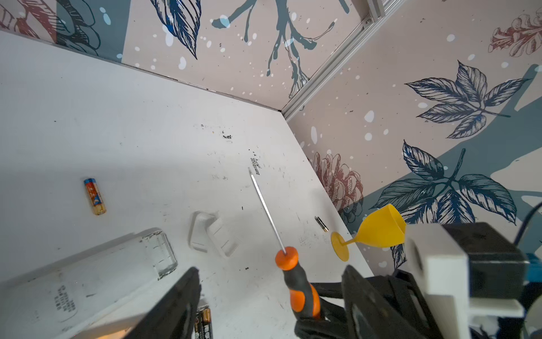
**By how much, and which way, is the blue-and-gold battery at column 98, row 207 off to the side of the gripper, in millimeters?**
193 mm left

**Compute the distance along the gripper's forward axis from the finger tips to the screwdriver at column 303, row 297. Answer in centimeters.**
3.1 cm

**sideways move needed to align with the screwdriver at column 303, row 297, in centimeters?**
2.9 cm right

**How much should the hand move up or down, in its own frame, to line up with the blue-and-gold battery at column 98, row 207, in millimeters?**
50 mm down

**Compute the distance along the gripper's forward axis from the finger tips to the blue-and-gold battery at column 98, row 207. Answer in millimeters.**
115 mm

